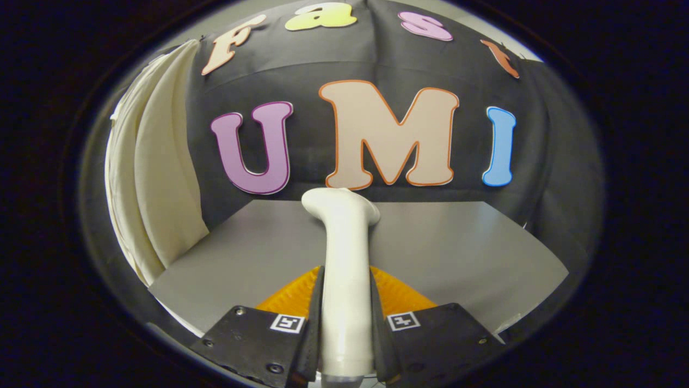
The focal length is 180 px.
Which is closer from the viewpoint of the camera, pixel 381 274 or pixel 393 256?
pixel 381 274

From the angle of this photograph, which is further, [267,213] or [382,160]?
[382,160]

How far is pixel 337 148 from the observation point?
1.492ft

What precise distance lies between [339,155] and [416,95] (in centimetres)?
28.8

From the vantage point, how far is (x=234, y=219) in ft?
0.915

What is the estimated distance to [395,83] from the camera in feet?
1.226

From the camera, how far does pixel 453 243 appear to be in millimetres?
194

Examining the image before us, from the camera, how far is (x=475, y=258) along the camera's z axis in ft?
0.514

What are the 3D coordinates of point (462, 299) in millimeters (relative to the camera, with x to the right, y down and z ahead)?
(104, 106, 102)

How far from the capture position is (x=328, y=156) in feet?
1.529

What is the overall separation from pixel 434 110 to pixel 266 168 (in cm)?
52.1

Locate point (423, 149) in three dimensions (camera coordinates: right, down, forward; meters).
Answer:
(0.213, -0.143, 0.440)

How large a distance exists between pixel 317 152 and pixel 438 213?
34.2 centimetres

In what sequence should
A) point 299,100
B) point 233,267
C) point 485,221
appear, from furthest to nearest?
point 299,100
point 485,221
point 233,267

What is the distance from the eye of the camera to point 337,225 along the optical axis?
0.178m

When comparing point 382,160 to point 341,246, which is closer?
point 341,246

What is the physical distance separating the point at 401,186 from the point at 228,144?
1.811ft

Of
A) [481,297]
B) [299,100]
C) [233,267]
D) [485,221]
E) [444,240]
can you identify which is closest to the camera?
[481,297]

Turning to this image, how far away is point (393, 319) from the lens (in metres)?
0.061

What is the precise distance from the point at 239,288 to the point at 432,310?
16.8cm

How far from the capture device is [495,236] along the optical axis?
19.2cm

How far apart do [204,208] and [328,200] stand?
2.231ft

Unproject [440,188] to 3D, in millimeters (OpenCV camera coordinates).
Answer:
(288, -20, 481)
